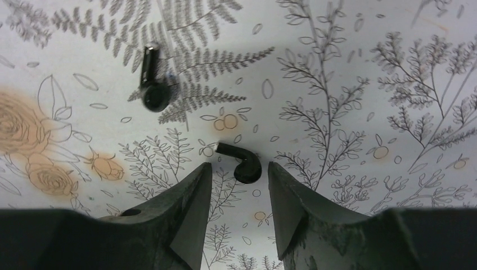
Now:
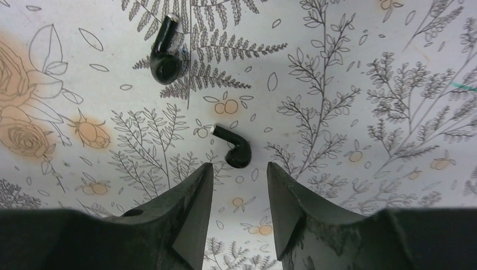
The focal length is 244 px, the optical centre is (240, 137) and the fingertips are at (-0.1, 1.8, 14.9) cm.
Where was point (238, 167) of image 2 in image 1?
[251, 181]
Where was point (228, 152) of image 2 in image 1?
[236, 167]
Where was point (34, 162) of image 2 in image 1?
[64, 200]
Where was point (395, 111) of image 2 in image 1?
[418, 95]
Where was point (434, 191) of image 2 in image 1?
out of view
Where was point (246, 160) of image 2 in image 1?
[256, 173]
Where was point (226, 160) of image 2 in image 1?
[235, 175]
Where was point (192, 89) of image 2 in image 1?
[187, 111]
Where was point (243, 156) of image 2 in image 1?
[253, 168]
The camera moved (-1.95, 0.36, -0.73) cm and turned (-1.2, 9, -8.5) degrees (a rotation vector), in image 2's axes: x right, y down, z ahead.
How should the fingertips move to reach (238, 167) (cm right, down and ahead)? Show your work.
In image 1: (251, 181)
Lens distortion: small
With the camera's turn undone = (251, 181) rotated by (1.2, -9, 8.5) degrees = (206, 174)
Parallax in x = 206 − 238 = -32 px
Pixels from centre = 206 − 240 = -34 px
Depth = (focal length × move right − pixels from centre × move ahead) ÷ parallax = (244 × (-1.95) − (-34) × (-0.73)) ÷ (-32) = (-475.8 − 24.82) ÷ (-32) = -500.62 ÷ (-32) = 15.6 cm
Right of the camera = (x − centre x) × depth ÷ focal length = (238 − 240) × 15.6 ÷ 244 = -0.1 cm
Down from the camera = (y − centre y) × depth ÷ focal length = (167 − 137) × 15.6 ÷ 244 = 1.9 cm
From the fingertips = (right, down, depth) − fingertips = (-0.1, 1.9, 15.6) − (-0.1, 1.8, 14.9) = (0.0, 0.1, 0.7) cm
Is that point where the fingertips would close? yes
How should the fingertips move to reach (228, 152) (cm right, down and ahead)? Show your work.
In image 1: (236, 167)
Lens distortion: small
With the camera's turn undone = (236, 167) rotated by (1.2, -9, 8.5) degrees = (193, 158)
Parallax in x = 193 − 228 = -35 px
Pixels from centre = 193 − 240 = -47 px
Depth = (focal length × move right − pixels from centre × move ahead) ÷ parallax = (244 × (-1.95) − (-47) × (-0.73)) ÷ (-35) = (-475.8 − 34.31) ÷ (-35) = -510.11 ÷ (-35) = 14.6 cm
Right of the camera = (x − centre x) × depth ÷ focal length = (228 − 240) × 14.6 ÷ 244 = -0.7 cm
Down from the camera = (y − centre y) × depth ÷ focal length = (152 − 137) × 14.6 ÷ 244 = 0.9 cm
From the fingertips = (right, down, depth) − fingertips = (-0.7, 0.9, 14.6) − (-0.1, 1.8, 14.9) = (-0.6, -0.9, -0.3) cm
Is that point where the fingertips would close? maybe
